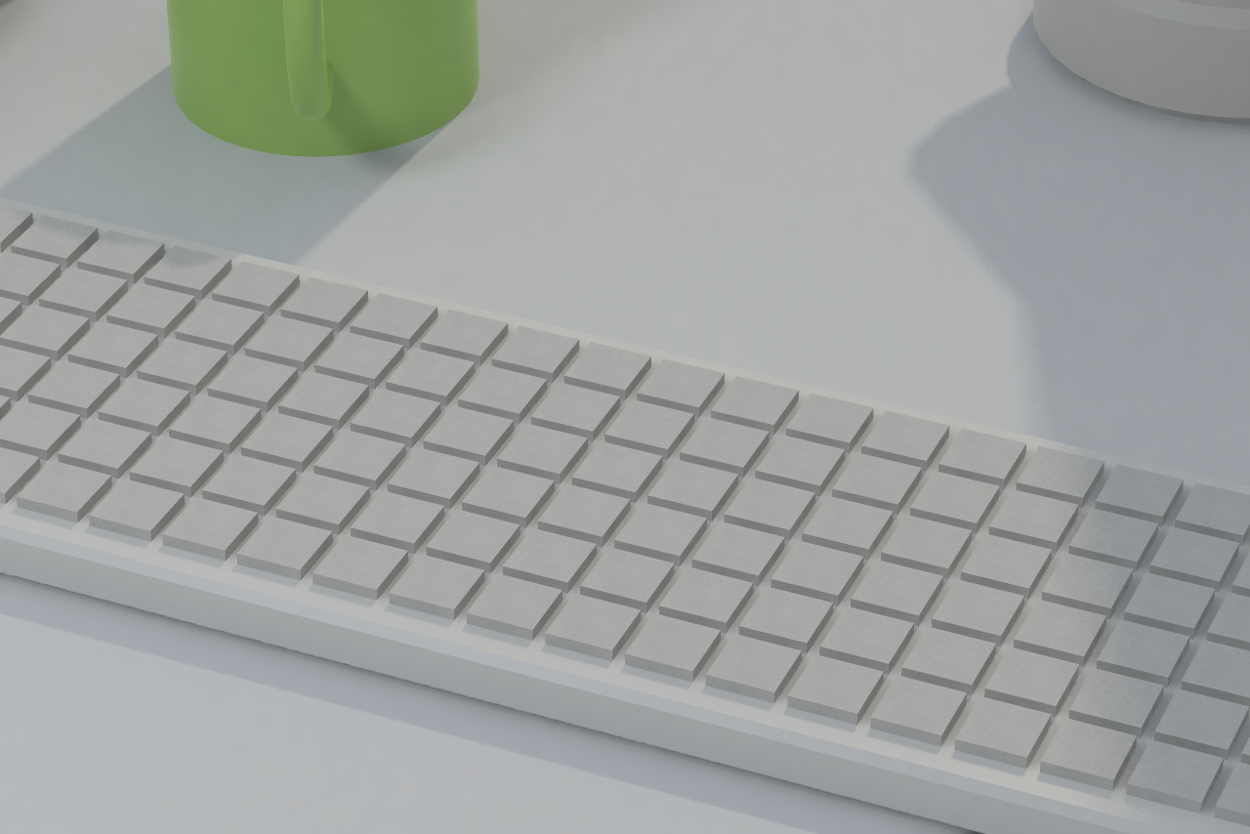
**From the camera's point of view, is point <1227, 747> more than 64 inches away?**
No.

**Report the point-to-point distance between point <339, 412> and point <120, 603>. Answer in inches. Tell me briefly.**
Somewhere around 2.9 inches.

**Please tell me the depth of point <339, 412> as seen from the camera. Answer in inches. Tell me briefly.**
Looks like 39.0 inches.

**what is distance of point <114, 420> to the camera
Answer in inches. Tell me briefly.**
39.0 inches or so.

**Distance, point <114, 420> to point <868, 176>, in inches? Tell me briefly.**
It comes to 9.1 inches.

